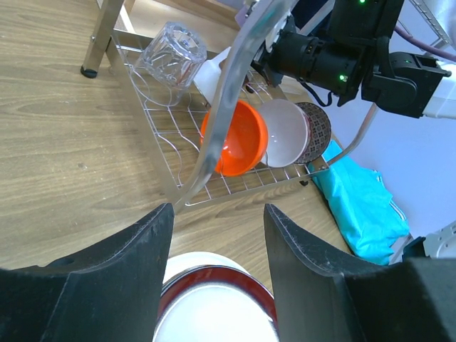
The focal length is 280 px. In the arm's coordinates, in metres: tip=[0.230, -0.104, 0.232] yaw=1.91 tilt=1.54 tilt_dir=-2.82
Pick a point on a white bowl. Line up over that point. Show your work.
White bowl: at (287, 122)
Spot straight below the gripper: (106, 297)
Error right in the picture ≈ 0.184 m
Error up in the picture ≈ 0.270 m
Picture right, in the arm's axes = (cos(yaw), sin(yaw)) = (cos(1.91), sin(1.91)) = (-0.333, 0.943)
Picture up, in the arm's axes = (-sin(yaw), cos(yaw)) = (-0.943, -0.333)
Move = error right * picture right + error up * picture up = 0.184 * (-0.333, 0.943) + 0.270 * (-0.943, -0.333) = (-0.316, 0.084) m
Goal = tip + move = (0.230, -0.104) + (-0.316, 0.084) = (-0.086, -0.020) m
Length of the move = sqrt((-0.316)^2 + 0.084^2) = 0.327 m
Lined up to begin with (within 0.02 m)? 0.327 >= 0.02, so no
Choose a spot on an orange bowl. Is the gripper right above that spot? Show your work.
Orange bowl: at (246, 142)
Spot straight below the gripper: (106, 297)
Error right in the picture ≈ 0.120 m
Error up in the picture ≈ 0.215 m
Picture right, in the arm's axes = (cos(yaw), sin(yaw)) = (cos(1.91), sin(1.91)) = (-0.333, 0.943)
Picture up, in the arm's axes = (-sin(yaw), cos(yaw)) = (-0.943, -0.333)
Move = error right * picture right + error up * picture up = 0.120 * (-0.333, 0.943) + 0.215 * (-0.943, -0.333) = (-0.243, 0.042) m
Goal = tip + move = (0.230, -0.104) + (-0.243, 0.042) = (-0.013, -0.062) m
Length of the move = sqrt((-0.243)^2 + 0.042^2) = 0.247 m
Lined up (within 0.02 m)? 0.247 >= 0.02, so no
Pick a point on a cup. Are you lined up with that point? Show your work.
Cup: at (165, 69)
Spot straight below the gripper: (106, 297)
Error right in the picture ≈ -0.022 m, after correcting for the viewing angle (in raw pixels, the point is right of the landing spot)
Error up in the picture ≈ 0.257 m
Picture right, in the arm's axes = (cos(yaw), sin(yaw)) = (cos(1.91), sin(1.91)) = (-0.333, 0.943)
Picture up, in the arm's axes = (-sin(yaw), cos(yaw)) = (-0.943, -0.333)
Move = error right * picture right + error up * picture up = -0.022 * (-0.333, 0.943) + 0.257 * (-0.943, -0.333) = (-0.235, -0.106) m
Goal = tip + move = (0.230, -0.104) + (-0.235, -0.106) = (-0.005, -0.210) m
Length of the move = sqrt((-0.235)^2 + (-0.106)^2) = 0.258 m
Lined up (within 0.02 m)? 0.258 >= 0.02, so no
